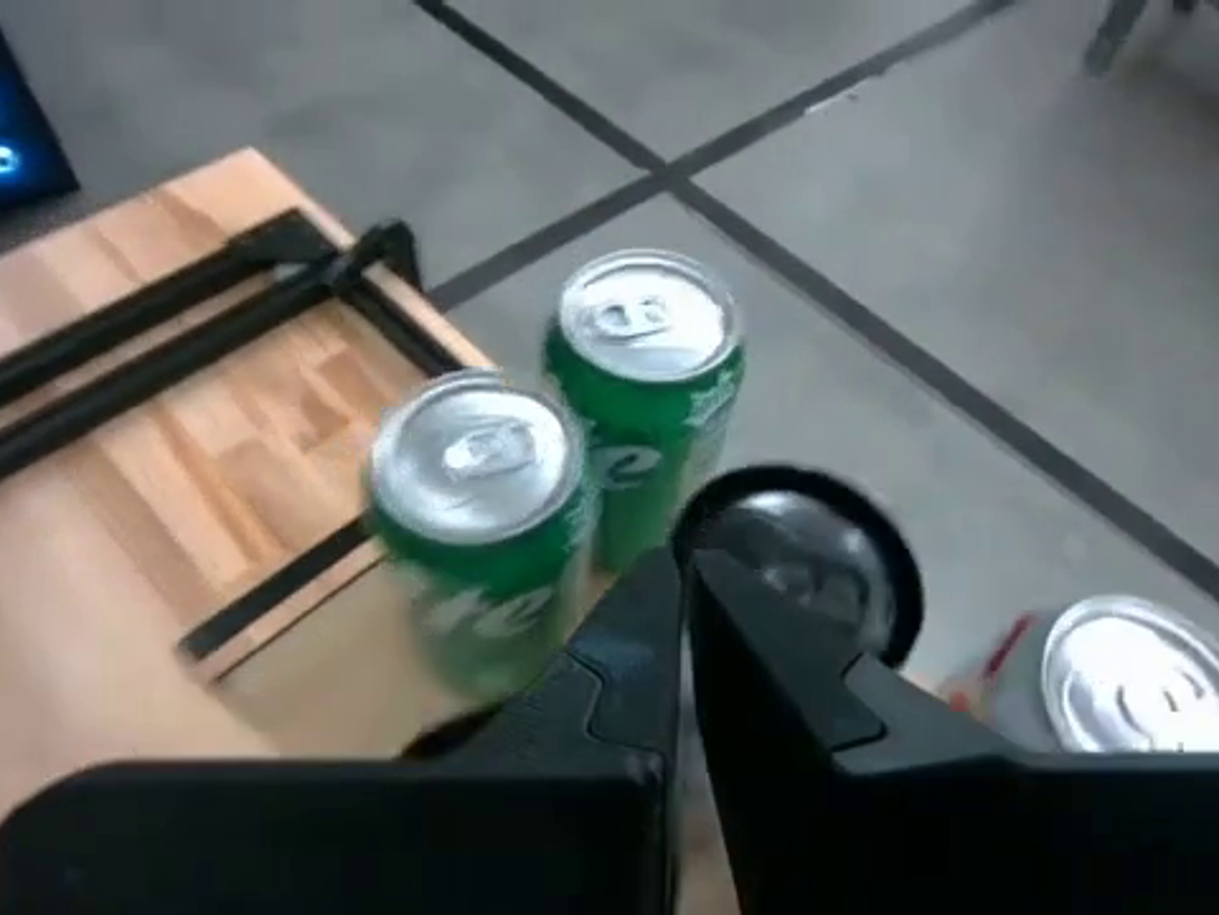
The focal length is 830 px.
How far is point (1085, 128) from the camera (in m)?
2.231
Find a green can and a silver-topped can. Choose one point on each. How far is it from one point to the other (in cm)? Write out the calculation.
Green can: pixel (481, 491), depth ≈ 21.0 cm
Silver-topped can: pixel (1100, 677), depth ≈ 19.7 cm
Difference across the image ≈ 15.8 cm
Depth difference = 21.0 - 19.7 = 1.3 cm
Total distance = √(difference across the image² + depth difference²) = √(15.8² + 1.3²) = 15.9 cm
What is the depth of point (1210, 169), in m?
2.158
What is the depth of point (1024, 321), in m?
1.808
